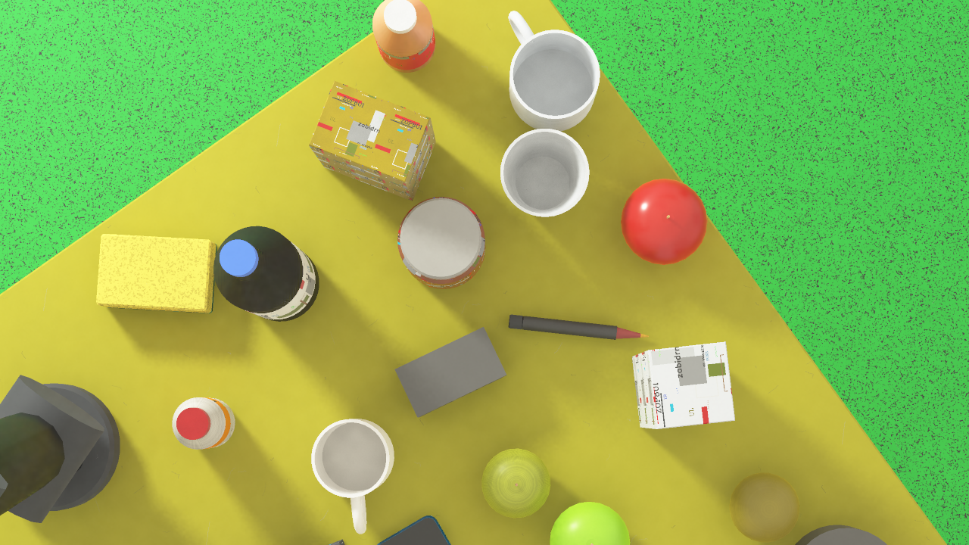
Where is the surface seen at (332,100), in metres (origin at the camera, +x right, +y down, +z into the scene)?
(-0.139, -0.157, 1.650)

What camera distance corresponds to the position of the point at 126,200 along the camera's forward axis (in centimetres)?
259.0

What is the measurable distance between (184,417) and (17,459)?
10.96 inches

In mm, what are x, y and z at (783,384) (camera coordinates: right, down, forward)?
(294, 111, 1778)

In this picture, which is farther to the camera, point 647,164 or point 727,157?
point 727,157

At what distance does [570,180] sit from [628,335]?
0.164 m

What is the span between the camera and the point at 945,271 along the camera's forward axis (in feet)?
8.446

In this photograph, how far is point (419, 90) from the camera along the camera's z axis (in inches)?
70.98

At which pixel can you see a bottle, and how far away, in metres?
(404, 34), 1.688 metres

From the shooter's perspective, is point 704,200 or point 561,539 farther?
point 704,200

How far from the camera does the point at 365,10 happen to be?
102.71 inches

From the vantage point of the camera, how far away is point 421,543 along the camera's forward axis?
1760 millimetres

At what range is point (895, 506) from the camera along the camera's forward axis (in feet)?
5.801

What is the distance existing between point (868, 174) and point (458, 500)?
1.062 meters

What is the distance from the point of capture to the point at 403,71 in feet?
5.904

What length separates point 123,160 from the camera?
2.594 metres

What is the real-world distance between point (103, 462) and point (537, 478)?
41.9 centimetres
